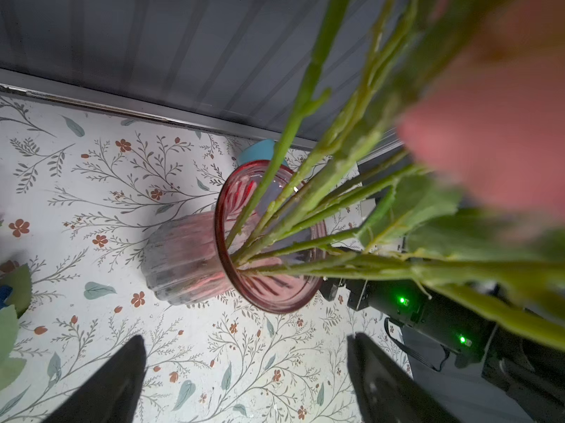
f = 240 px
Does the TCP fall short of the vase located at column 189, row 270 after 0.2 m along its heading? nope
If I wanted my jaws lined up with the vase located at column 189, row 270, how far would I slide sideways? Report lengths in m. Leave out the unit. Count left as positive. +0.050
